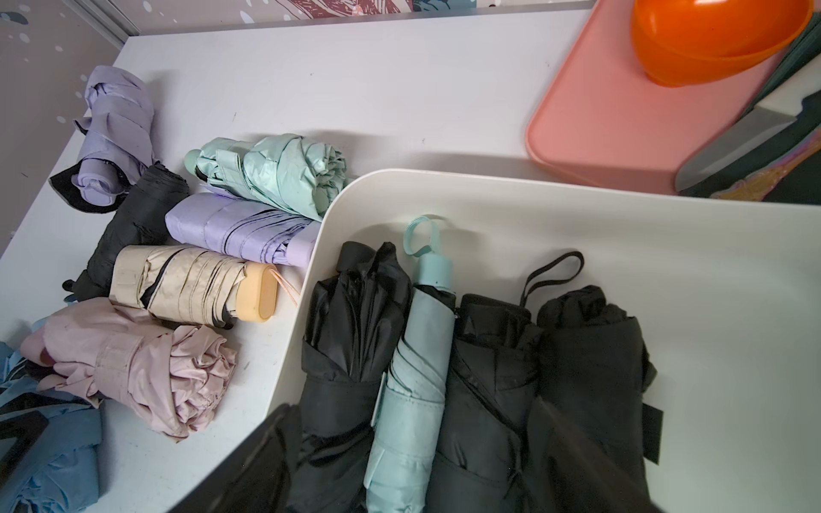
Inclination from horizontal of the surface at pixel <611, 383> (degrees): 8
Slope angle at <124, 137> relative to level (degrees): 74
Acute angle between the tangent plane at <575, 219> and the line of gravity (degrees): 3
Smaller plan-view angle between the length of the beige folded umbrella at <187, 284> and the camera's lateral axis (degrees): 7
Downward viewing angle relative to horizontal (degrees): 69
